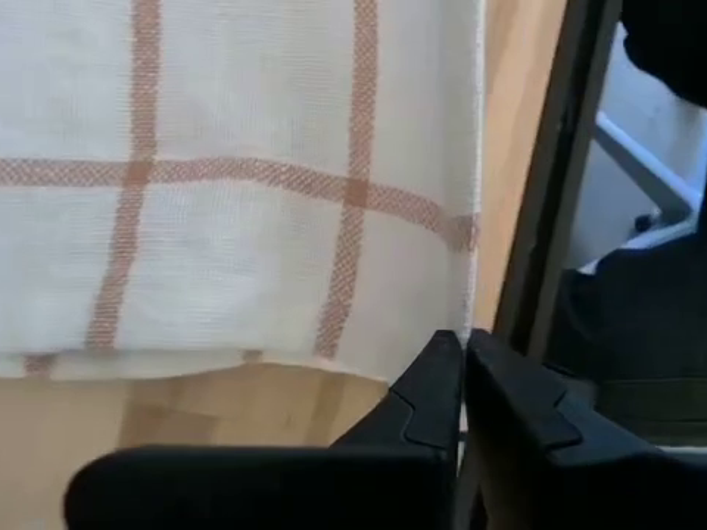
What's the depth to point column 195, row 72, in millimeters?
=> I'd say 128 millimeters.
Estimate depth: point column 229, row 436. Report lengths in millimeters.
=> Its depth is about 139 millimeters.
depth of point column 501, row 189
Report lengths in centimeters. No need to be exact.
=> 15 centimeters from the camera.
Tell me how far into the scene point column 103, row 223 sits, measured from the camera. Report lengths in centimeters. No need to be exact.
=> 13 centimeters, roughly.
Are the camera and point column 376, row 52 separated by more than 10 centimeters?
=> Yes
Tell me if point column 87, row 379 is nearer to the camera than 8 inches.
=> Yes
